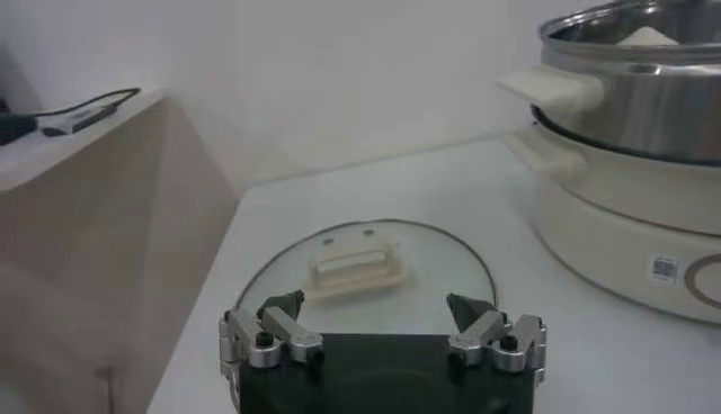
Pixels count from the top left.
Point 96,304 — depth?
0.840 m
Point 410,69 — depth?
0.611 m
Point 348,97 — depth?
0.632 m
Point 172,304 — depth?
0.851 m
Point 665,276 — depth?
0.291 m
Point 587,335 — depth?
0.314 m
